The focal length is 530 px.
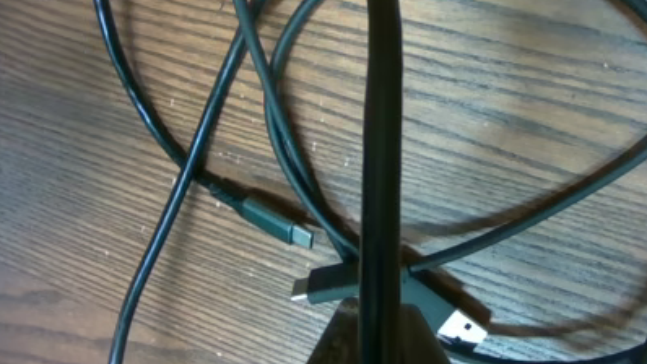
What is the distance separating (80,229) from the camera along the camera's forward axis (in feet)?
0.790

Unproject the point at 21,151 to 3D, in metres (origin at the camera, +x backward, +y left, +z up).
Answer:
(-0.242, 0.128, 0.014)

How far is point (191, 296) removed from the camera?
0.739 feet

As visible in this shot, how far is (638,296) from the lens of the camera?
152 mm

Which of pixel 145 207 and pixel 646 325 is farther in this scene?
pixel 145 207

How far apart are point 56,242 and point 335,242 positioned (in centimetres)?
13.6

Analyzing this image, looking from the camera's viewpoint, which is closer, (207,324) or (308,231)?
(308,231)

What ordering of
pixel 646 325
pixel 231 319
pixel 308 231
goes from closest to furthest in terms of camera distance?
pixel 646 325, pixel 308 231, pixel 231 319

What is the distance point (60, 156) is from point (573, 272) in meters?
0.204

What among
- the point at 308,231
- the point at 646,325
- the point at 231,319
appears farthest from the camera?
the point at 231,319

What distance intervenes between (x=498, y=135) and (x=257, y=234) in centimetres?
9.7

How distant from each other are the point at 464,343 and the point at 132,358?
0.489 feet

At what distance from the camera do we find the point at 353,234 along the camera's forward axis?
187 millimetres

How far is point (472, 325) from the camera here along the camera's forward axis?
0.172 meters

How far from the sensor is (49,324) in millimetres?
265

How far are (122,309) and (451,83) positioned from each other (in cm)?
16.3

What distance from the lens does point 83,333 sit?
10.14 inches

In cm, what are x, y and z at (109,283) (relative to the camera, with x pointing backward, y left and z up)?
(-24.2, 9.0, -4.3)

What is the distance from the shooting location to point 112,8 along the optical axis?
0.665 ft

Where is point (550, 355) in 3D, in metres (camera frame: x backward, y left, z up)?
(-0.169, -0.074, -0.057)

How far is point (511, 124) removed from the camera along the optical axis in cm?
15.4

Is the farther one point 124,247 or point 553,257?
point 124,247

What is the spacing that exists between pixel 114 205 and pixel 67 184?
2.5 cm
